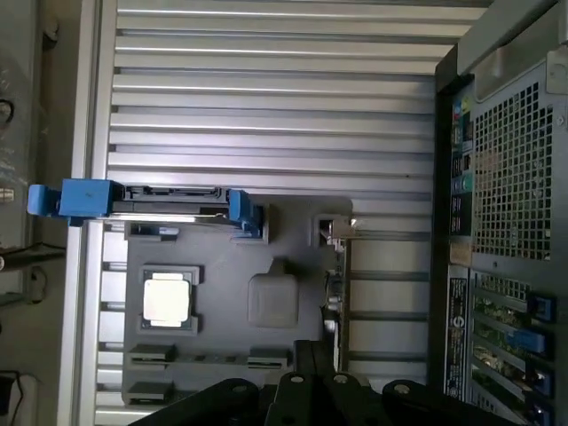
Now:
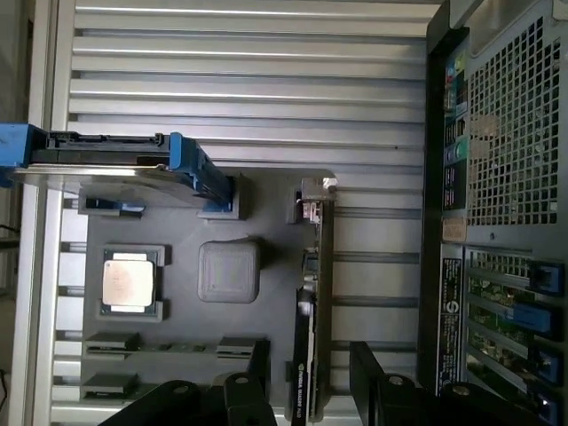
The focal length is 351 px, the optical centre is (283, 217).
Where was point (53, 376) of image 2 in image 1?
[97, 384]
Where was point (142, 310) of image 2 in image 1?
[179, 324]
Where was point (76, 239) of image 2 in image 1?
[116, 259]
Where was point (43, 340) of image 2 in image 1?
[87, 351]
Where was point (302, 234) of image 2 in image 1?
[322, 256]
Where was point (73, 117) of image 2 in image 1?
[112, 147]
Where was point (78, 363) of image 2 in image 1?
[119, 372]
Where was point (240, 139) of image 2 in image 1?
[265, 168]
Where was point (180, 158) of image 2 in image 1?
[239, 211]
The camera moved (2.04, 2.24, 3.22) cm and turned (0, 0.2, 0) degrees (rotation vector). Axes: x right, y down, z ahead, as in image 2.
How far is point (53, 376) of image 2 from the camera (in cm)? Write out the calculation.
Match in image 1: (97, 384)
Lens distortion: small
With the camera's turn undone = (97, 384) rotated by (0, -0.2, 0) degrees = (95, 384)
Disparity in x = 95 - 53 = 42 px
Pixels from centre = 95 - 283 = -188 px
Depth = (focal length * move right - pixels from centre * move ahead) / disparity = (351 * 2.04 - (-188) * 3.22) / 42 = (716.04 - (-605.36)) / 42 = 1321.4 / 42 = 31.5 cm
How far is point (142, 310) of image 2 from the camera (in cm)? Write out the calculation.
Match in image 1: (179, 324)
Lens distortion: small
With the camera's turn undone = (179, 324) rotated by (0, -0.2, 0) degrees = (178, 324)
Disparity in x = 178 - 142 = 36 px
Pixels from centre = 178 - 283 = -105 px
Depth = (focal length * move right - pixels from centre * move ahead) / disparity = (351 * 2.04 - (-105) * 3.22) / 36 = (716.04 - (-338.1)) / 36 = 1054.14 / 36 = 29.3 cm
